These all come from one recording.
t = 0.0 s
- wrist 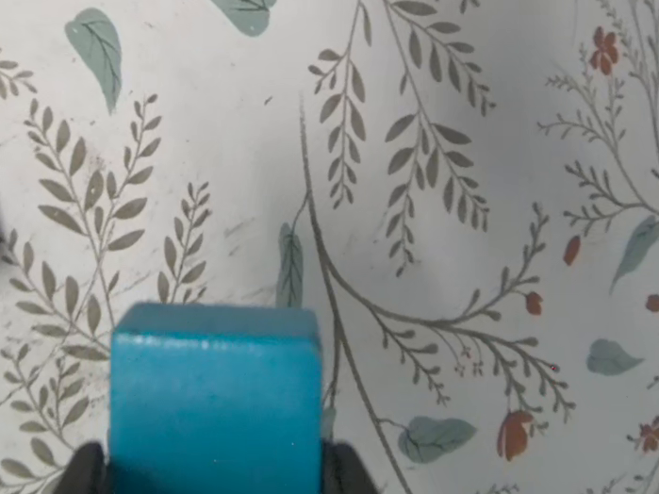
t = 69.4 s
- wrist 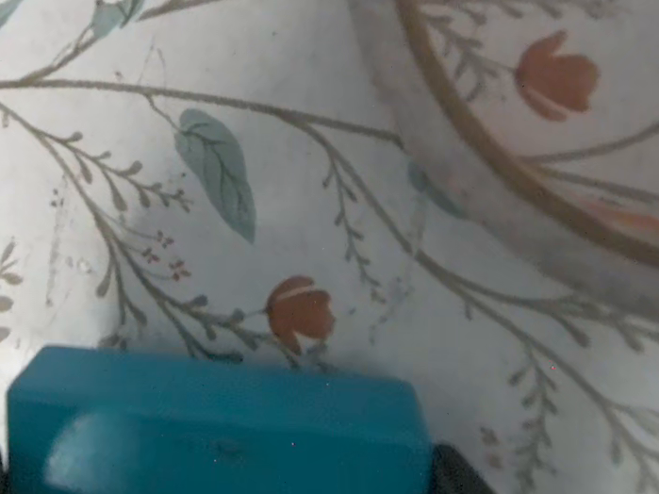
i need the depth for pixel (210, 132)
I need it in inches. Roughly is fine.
4 in

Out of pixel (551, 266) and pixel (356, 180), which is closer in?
Pixel (551, 266)

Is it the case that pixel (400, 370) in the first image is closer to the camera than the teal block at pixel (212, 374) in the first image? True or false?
False

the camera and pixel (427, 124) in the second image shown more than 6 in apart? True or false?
False

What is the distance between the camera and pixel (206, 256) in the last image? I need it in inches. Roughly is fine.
5 in

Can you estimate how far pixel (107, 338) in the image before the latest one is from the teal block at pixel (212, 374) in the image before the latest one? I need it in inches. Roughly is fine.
3 in

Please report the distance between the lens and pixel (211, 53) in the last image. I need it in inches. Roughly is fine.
4 in

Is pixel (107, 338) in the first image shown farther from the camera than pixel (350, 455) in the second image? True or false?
True

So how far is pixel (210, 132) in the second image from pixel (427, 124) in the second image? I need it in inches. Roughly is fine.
2 in

